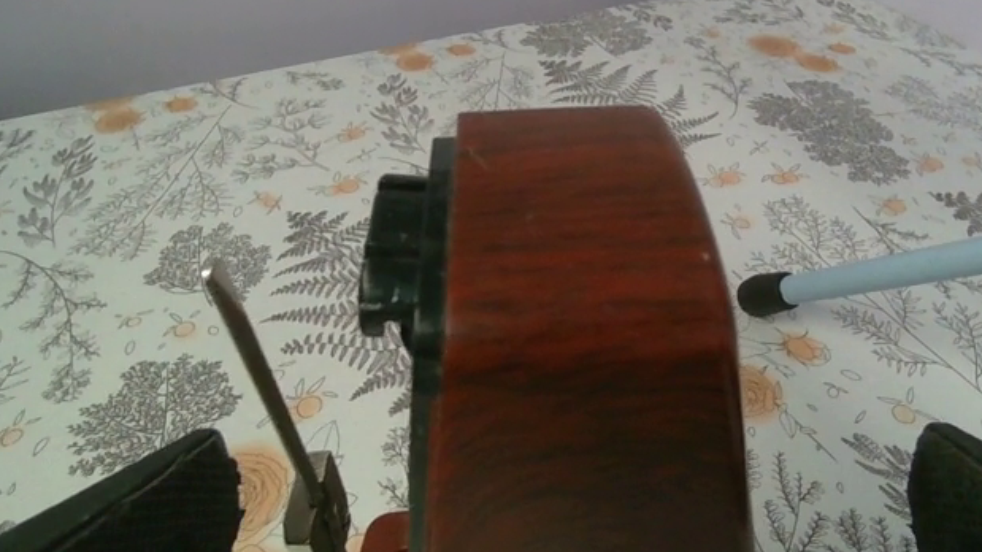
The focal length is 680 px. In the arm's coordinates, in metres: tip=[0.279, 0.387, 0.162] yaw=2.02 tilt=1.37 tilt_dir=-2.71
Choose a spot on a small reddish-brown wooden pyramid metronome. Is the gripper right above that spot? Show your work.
Small reddish-brown wooden pyramid metronome: at (573, 287)
Spot straight below the gripper: (578, 472)
Error right in the image ≈ -0.002 m
Error up in the image ≈ -0.013 m (measured in the arm's xy plane; from this camera angle, the point appears above the landing spot)
Image right, in the arm's axes = (cos(yaw), sin(yaw)) = (cos(2.02), sin(2.02)) = (-0.434, 0.901)
Image up, in the arm's axes = (-sin(yaw), cos(yaw)) = (-0.901, -0.434)
Move = error right × image right + error up × image up = -0.002 × (-0.434, 0.901) + (-0.013) × (-0.901, -0.434) = (0.013, 0.004) m
Goal = tip + move = (0.279, 0.387) + (0.013, 0.004) = (0.292, 0.391) m
Distance to move = √(0.013² + 0.004²) = 0.014 m
Lined up (within 0.02 m)? 0.014 < 0.02, so yes
